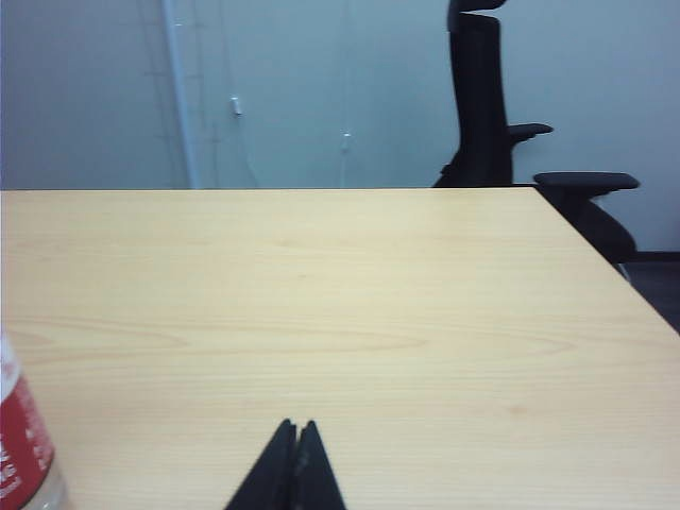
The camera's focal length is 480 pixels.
Query: Depth of the spot at (577,30) from the viewer? Roughly is fine.
Result: 162 cm
Query: Which object, the spot at (466,403) or the bottle located at (24,445), has more distance to the camera?
Result: the spot at (466,403)
Query: The spot at (54,290): more than 70 cm from the lens or not?
Result: no
Query: How far back from the spot at (159,338) is the spot at (292,99) along the optical axis? Roughly is fine.
Result: 137 cm
Query: Camera distance of the spot at (426,130)? Roughly is fine.
Result: 179 cm
Query: What distance is there between the bottle located at (24,445) and the spot at (577,30)? Roughly is fine.
Result: 187 cm
Query: distance from camera to the spot at (578,156)? Roughly is fine.
Result: 180 cm
